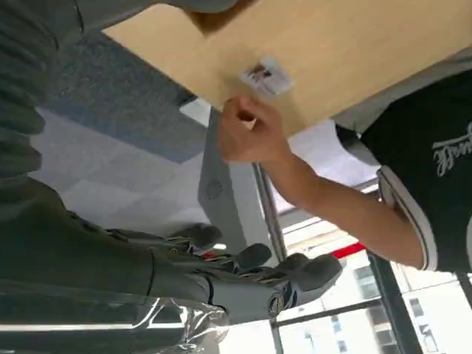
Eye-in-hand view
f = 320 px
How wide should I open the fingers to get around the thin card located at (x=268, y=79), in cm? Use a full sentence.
In reality, the thin card located at (x=268, y=79) is 5.1 centimeters wide.
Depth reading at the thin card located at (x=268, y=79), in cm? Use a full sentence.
Seen from the camera, the thin card located at (x=268, y=79) lies at a depth of 47.5 centimeters.
